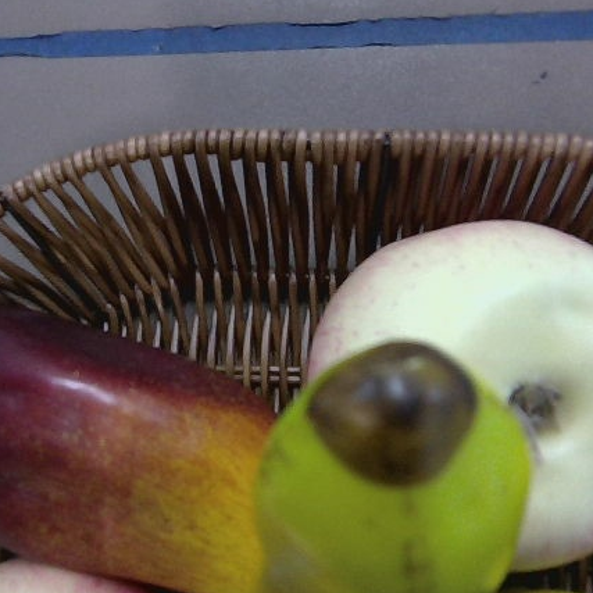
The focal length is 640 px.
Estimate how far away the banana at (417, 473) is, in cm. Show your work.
Physical size ≈ 4.4 cm
Edge pixels: (260, 473), (529, 473)
Size in pixels = 529 - 260 = 269 px
Depth = focal length × physical size / size in pixels = 640 × 4.4 / 269 = 10.5 cm
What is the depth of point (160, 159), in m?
0.177
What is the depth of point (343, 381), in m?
0.102
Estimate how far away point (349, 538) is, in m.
0.100
